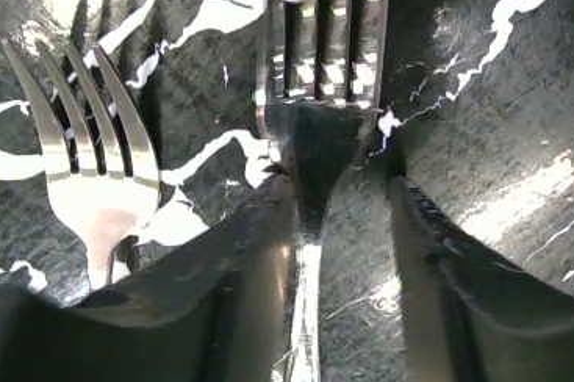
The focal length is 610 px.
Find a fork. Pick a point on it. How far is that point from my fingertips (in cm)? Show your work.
Where the fingertips would meet: at (340, 193), depth ≈ 14.9 cm
Fork: at (100, 187), depth ≈ 14.8 cm
Ahead = object depth - fingertip depth = 14.8 - 14.9 = -0.1 cm
Right of the fingertips ≈ -5.8 cm
Down from the fingertips ≈ -0.1 cm
Distance = √(ahead² + right² + down²) = √((-0.1)² + (-5.8)² + (-0.1)²) = 5.8 cm
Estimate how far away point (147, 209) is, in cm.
15.2
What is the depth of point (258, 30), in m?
0.13
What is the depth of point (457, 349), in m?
0.06
